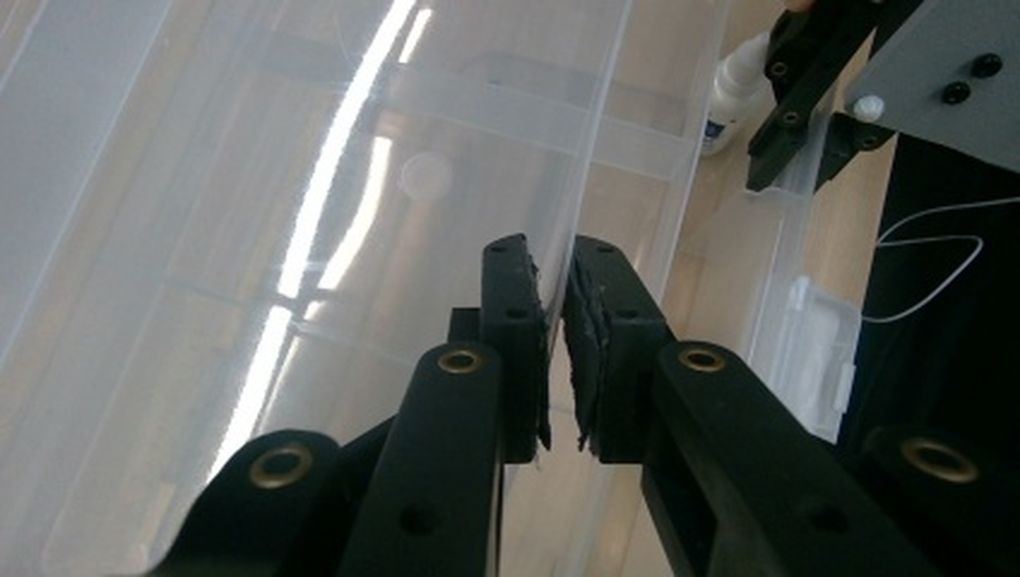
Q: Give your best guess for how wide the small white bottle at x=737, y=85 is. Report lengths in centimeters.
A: About 2.1 centimeters.
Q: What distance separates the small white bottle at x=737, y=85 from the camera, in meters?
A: About 0.239 meters.
